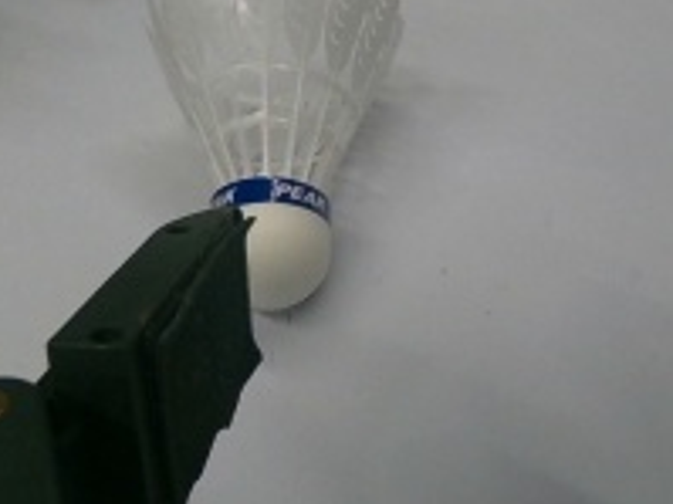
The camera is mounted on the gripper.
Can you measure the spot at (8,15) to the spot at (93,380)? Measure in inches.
10.1 in.
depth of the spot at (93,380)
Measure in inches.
2.7 in.
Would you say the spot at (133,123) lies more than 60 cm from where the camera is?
No.
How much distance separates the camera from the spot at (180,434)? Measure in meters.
0.074 m.
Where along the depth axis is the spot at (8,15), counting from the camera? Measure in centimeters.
28.4 cm.
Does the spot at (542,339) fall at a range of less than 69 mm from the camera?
No.
